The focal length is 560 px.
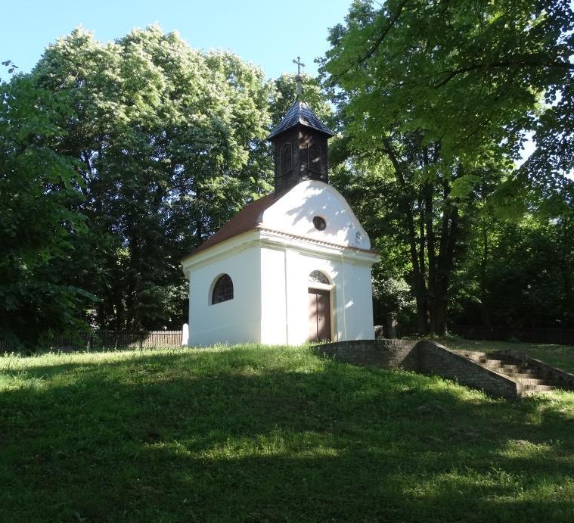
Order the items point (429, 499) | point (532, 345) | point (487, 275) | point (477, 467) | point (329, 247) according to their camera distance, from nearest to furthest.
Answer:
point (429, 499) < point (477, 467) < point (329, 247) < point (532, 345) < point (487, 275)

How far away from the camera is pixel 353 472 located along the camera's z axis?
7.20m

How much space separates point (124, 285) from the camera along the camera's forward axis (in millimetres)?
29363

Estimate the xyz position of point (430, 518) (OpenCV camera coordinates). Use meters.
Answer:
(1.50, 2.68, 5.74)

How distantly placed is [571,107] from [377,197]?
20.2 metres

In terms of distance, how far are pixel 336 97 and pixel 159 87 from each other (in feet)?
35.1

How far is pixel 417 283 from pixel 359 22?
18.5 meters

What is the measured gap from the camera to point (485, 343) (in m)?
23.8

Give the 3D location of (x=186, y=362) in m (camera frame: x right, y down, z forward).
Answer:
(-2.36, 2.38, 13.11)

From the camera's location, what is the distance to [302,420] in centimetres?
960

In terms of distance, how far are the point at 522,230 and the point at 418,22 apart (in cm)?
2730

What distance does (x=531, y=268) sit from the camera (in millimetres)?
30963

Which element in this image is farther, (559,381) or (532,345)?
(532,345)

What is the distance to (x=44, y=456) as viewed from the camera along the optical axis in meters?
7.51

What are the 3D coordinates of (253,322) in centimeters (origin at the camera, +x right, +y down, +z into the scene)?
(-109, 201, 1823)

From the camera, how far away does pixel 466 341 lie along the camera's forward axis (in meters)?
24.1

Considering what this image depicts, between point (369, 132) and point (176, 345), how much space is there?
66.2 feet

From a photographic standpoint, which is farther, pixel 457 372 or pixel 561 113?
pixel 457 372

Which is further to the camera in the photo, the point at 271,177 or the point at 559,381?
the point at 271,177

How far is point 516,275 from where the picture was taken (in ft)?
101

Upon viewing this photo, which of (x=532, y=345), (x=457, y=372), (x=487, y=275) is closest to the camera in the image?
(x=457, y=372)

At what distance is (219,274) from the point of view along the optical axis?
2033 cm

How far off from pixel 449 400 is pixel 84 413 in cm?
723
